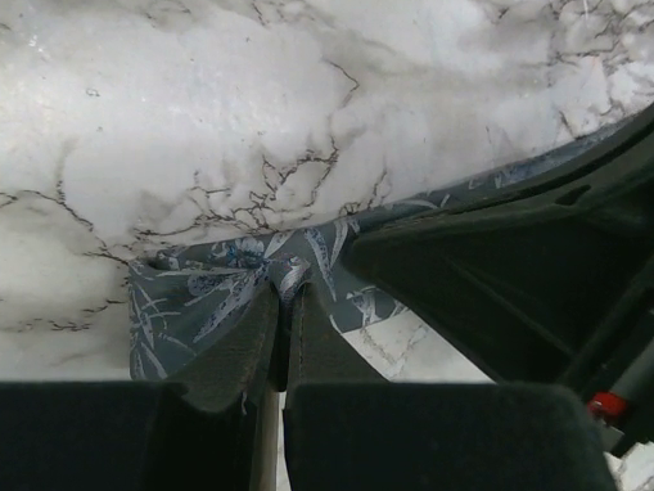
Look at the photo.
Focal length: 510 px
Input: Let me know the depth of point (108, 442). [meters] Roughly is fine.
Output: 0.03
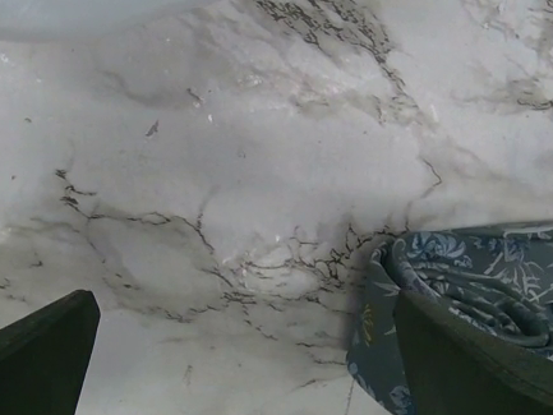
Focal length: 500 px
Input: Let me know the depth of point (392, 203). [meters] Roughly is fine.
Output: 0.22
